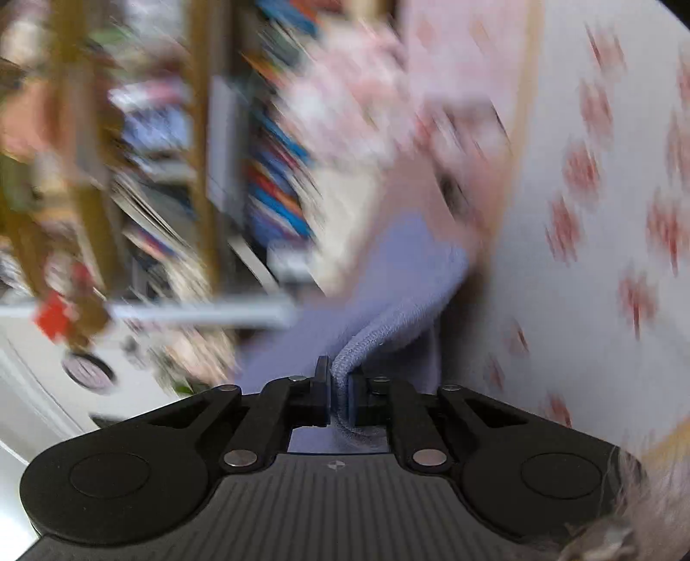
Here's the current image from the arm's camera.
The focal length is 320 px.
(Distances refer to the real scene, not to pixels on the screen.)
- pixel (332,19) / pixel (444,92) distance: 28.1 cm
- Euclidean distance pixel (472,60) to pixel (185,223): 58.9 cm
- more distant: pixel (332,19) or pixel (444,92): Pixel (332,19)
